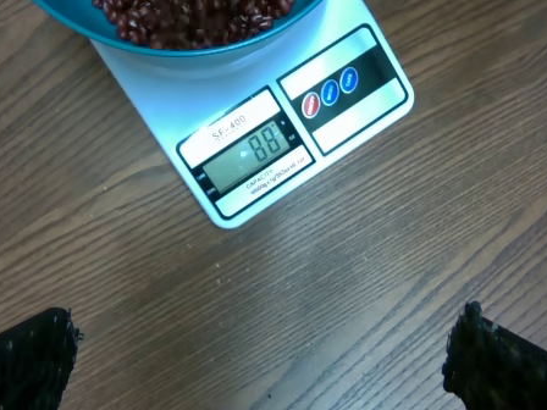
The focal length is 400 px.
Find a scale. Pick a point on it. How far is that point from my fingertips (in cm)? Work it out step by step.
Where the fingertips would meet: pixel (264, 331), depth ~ 9.5 cm
Scale: pixel (347, 99), depth ~ 24.8 cm
Ahead = object depth - fingertip depth = 24.8 - 9.5 = 15.3 cm
Right of the fingertips ~ 5.0 cm
Down from the fingertips ~ -9.1 cm
Total distance = sqrt(ahead**2 + right**2 + down**2) = sqrt(15.3**2 + 5.0**2 + (-9.1)**2) = 18.5 cm
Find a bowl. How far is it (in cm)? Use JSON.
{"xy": [182, 38], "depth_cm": 21.1}
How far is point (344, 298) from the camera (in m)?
0.266
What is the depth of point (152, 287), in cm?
25.8
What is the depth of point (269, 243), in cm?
26.3
